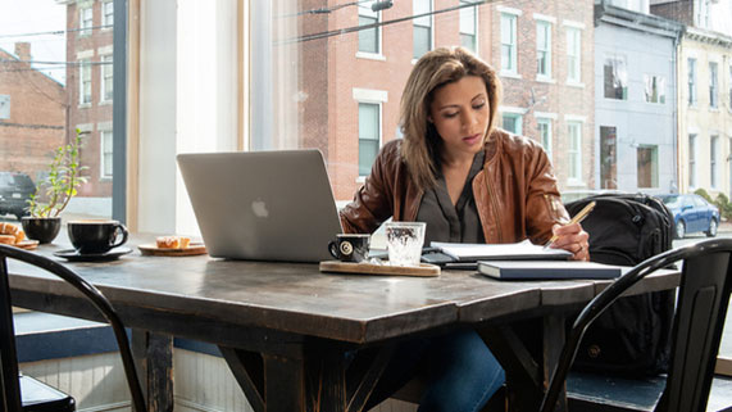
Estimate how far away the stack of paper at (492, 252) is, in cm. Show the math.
Edge pixels: (439, 252), (564, 250)
Real span ≈ 25.5 cm
Apparent span = √((564 - 439)² + (252 - 250)²) = 125 px
Focal length ≈ 760 px
Distance from the camera = focal length × real span / apparent span = 760 × 25.5 / 125 = 155.0 cm
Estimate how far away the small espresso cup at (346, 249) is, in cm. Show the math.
Edge pixels: (327, 247), (369, 247)
Real span ≈ 8.4 cm
Apparent span = 369 - 327 = 42 px
Distance from the camera = focal length × real span / apparent span = 760 × 8.4 / 42 = 152.0 cm
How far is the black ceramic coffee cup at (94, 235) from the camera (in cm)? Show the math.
Edge pixels: (68, 236), (128, 235)
Real span ≈ 13.9 cm
Apparent span = √((128 - 68)² + (236 - 235)²) = 60 px
Distance from the camera = focal length × real span / apparent span = 760 × 13.9 / 60 = 176.1 cm
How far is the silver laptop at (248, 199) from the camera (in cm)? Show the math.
Edge pixels: (189, 203), (336, 204)
Real span ≈ 32.3 cm
Apparent span = √((336 - 189)² + (204 - 203)²) = 147 px
Distance from the camera = focal length × real span / apparent span = 760 × 32.3 / 147 = 167.0 cm
